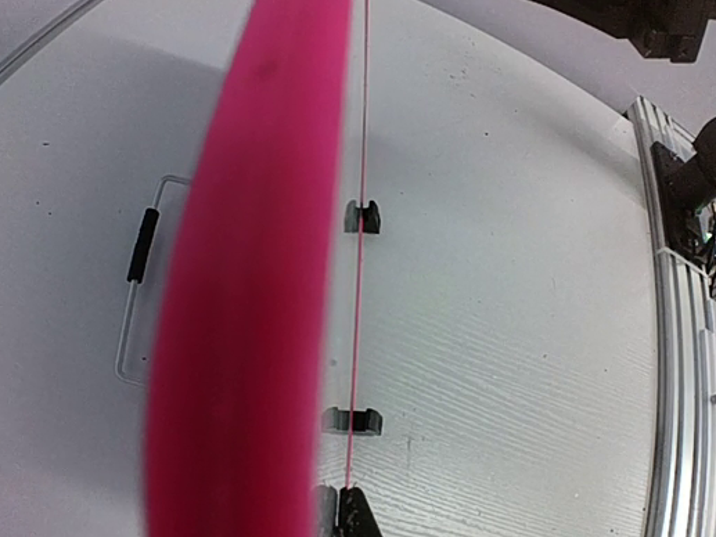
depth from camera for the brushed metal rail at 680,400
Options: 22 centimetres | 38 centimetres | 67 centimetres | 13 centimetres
38 centimetres
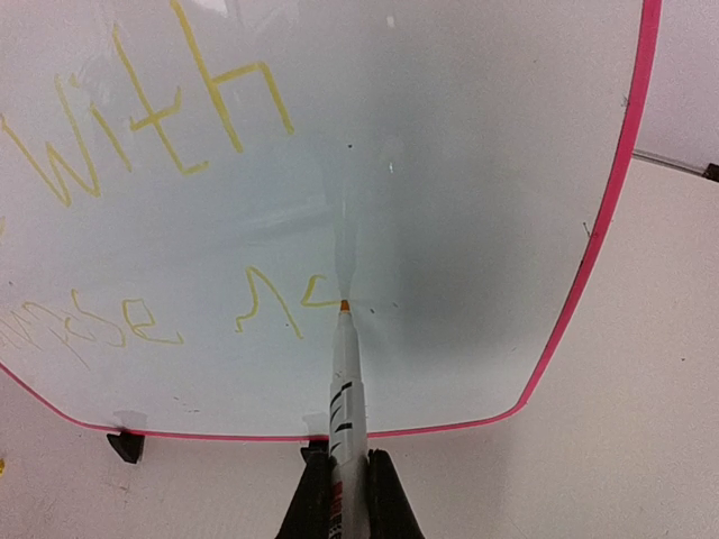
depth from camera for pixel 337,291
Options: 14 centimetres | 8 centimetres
14 centimetres
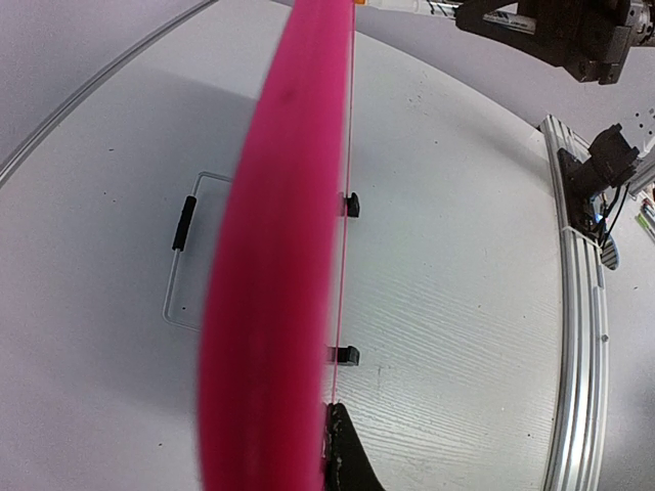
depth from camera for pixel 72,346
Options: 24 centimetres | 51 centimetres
24 centimetres
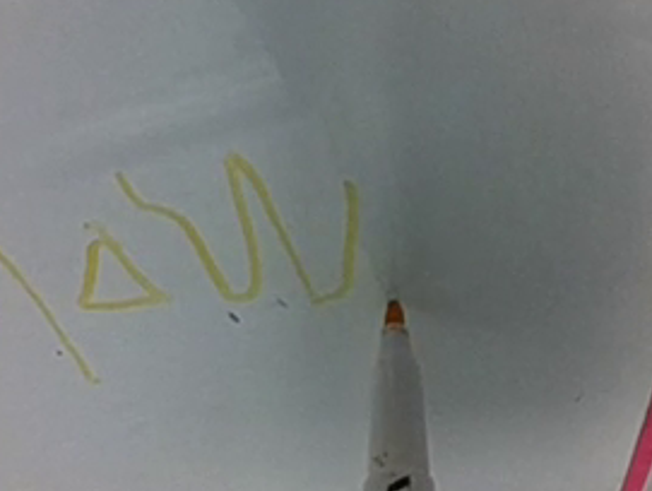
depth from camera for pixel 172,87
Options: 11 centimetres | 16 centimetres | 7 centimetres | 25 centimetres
11 centimetres
